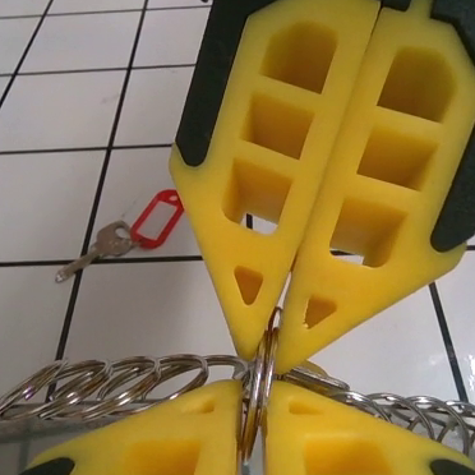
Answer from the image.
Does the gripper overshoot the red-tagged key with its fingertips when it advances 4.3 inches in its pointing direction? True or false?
false
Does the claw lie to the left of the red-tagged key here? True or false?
false
